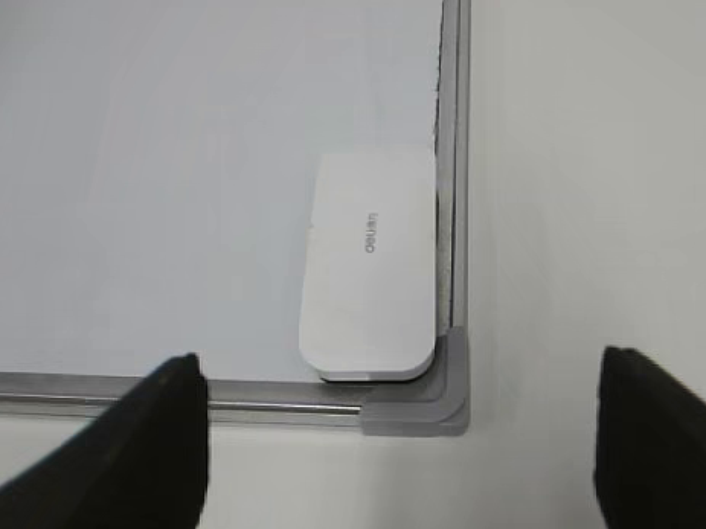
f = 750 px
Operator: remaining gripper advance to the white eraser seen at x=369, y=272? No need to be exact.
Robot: about 22 cm
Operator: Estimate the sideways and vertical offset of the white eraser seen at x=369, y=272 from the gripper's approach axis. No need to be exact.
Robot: left: 1 cm, then down: 8 cm
